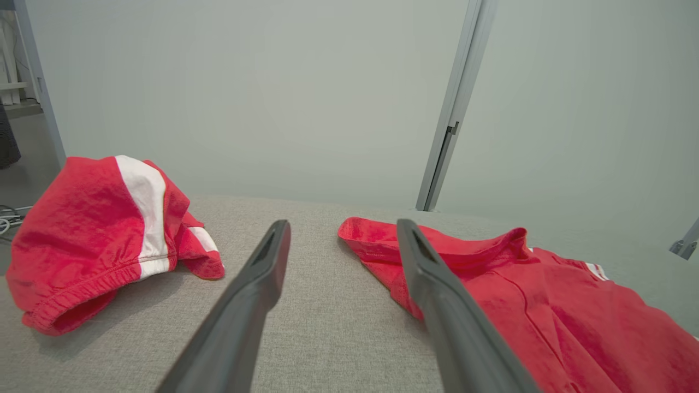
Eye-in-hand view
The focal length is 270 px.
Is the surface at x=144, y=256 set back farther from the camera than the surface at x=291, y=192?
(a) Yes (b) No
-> (b) No
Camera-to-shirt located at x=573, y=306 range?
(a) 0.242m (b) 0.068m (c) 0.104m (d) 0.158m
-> (a) 0.242m
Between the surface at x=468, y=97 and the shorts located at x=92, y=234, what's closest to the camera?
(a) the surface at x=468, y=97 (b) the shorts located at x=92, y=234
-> (b) the shorts located at x=92, y=234
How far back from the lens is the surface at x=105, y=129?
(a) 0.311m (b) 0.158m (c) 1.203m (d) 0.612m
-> (d) 0.612m
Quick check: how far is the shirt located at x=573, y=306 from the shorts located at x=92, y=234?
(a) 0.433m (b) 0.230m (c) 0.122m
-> (a) 0.433m
